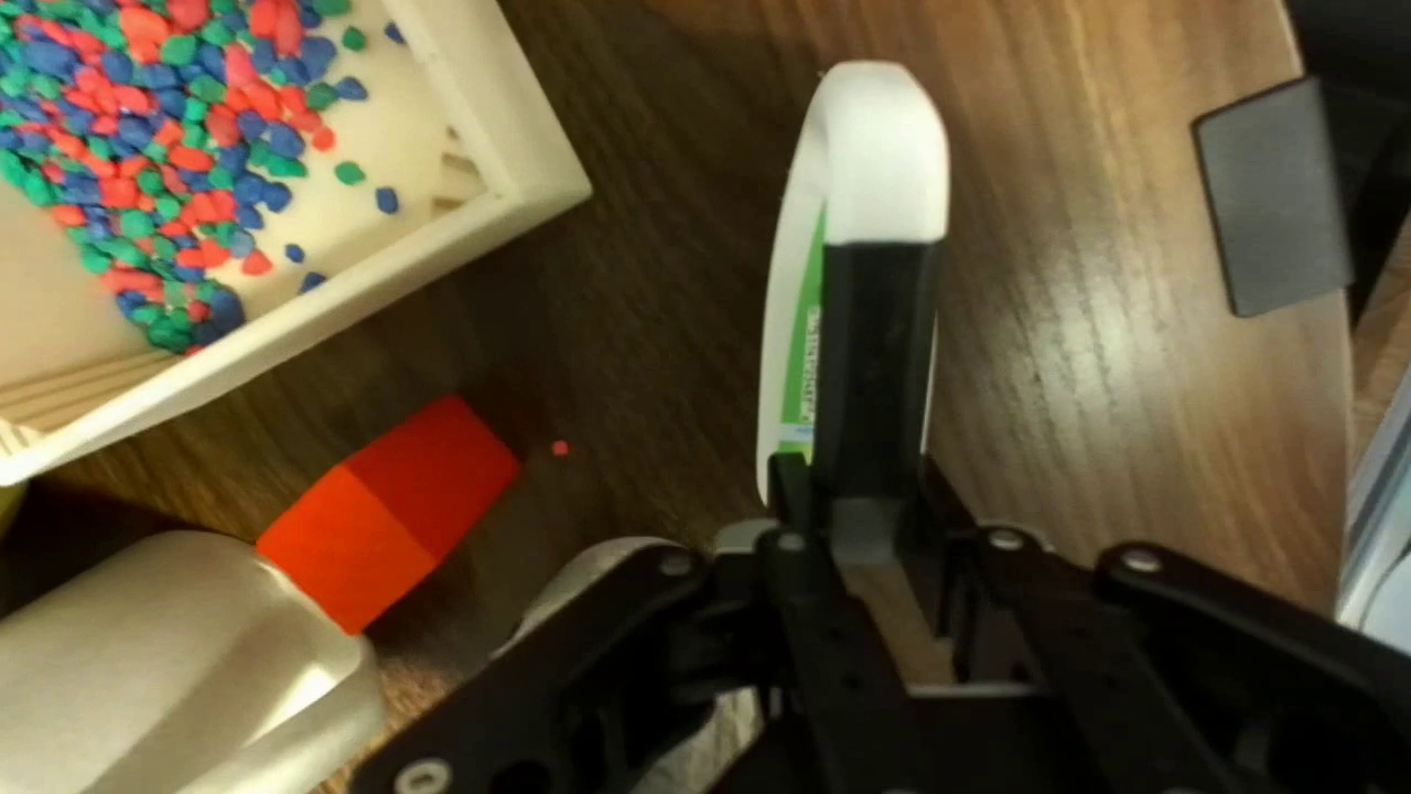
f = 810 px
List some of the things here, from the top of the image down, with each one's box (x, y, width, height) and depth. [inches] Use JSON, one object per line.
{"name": "white tray", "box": [0, 0, 591, 484], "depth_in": 7.4}
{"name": "colored pebble", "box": [160, 34, 37, 32], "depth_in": 7.3}
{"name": "colored pebble", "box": [300, 36, 37, 30], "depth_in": 7.4}
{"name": "colored pebble", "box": [305, 82, 33, 29], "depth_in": 7.6}
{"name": "colored pebble", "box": [237, 110, 30, 31], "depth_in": 7.7}
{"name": "colored pebble", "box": [268, 121, 37, 37], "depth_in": 7.8}
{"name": "colored pebble", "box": [261, 182, 31, 31], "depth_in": 8.0}

